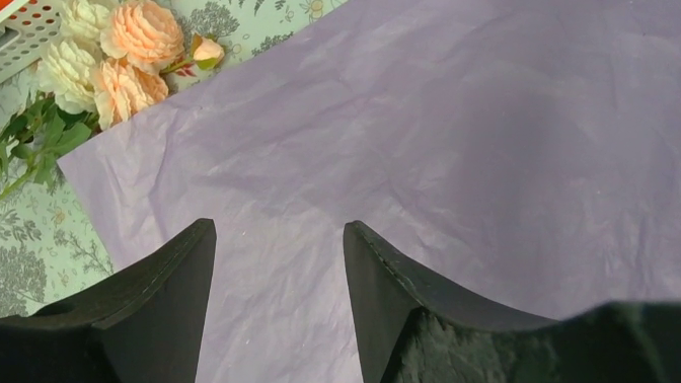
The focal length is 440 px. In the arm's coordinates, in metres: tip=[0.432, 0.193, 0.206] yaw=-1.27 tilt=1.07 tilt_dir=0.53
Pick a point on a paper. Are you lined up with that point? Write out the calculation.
Paper: pixel (474, 115)
Going straight down, the gripper lands at: (385, 233)
Offset right in the image: about 0.068 m
Offset up in the image: about 0.084 m
Image right, in the arm's axes = (cos(yaw), sin(yaw)) = (cos(-1.27), sin(-1.27)) = (0.296, -0.955)
Image up, in the arm's axes = (-sin(yaw), cos(yaw)) = (0.955, 0.296)
Move = offset right * image right + offset up * image up = 0.068 * (0.296, -0.955) + 0.084 * (0.955, 0.296) = (0.100, -0.040) m
New position = tip + move = (0.432, 0.193) + (0.100, -0.040) = (0.532, 0.153) m
Length of the move = sqrt(0.100^2 + (-0.040)^2) = 0.108 m
Lined up (within 0.02 m)? 0.108 >= 0.02, so no
